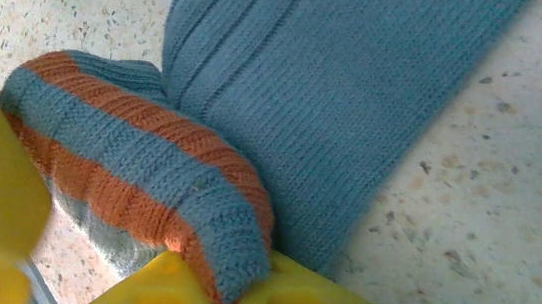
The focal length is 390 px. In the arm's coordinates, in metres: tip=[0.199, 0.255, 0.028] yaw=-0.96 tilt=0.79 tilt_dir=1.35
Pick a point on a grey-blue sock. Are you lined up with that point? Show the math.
Grey-blue sock: pixel (352, 34)
Spot straight below the gripper: (274, 254)
Error right in the image ≈ 0.027 m
Error up in the image ≈ 0.058 m
Image right, in the arm's axes = (cos(yaw), sin(yaw)) = (cos(-0.96), sin(-0.96)) = (0.574, -0.819)
Image up, in the arm's axes = (-sin(yaw), cos(yaw)) = (0.819, 0.574)
Move = error right · image right + error up · image up = 0.027 · (0.574, -0.819) + 0.058 · (0.819, 0.574) = (0.063, 0.011) m
New position = tip + move = (0.199, 0.255) + (0.063, 0.011) = (0.262, 0.266) m
Distance to move = √(0.063² + 0.011²) = 0.064 m
Lined up (within 0.02 m)? 0.064 ≥ 0.02, so no
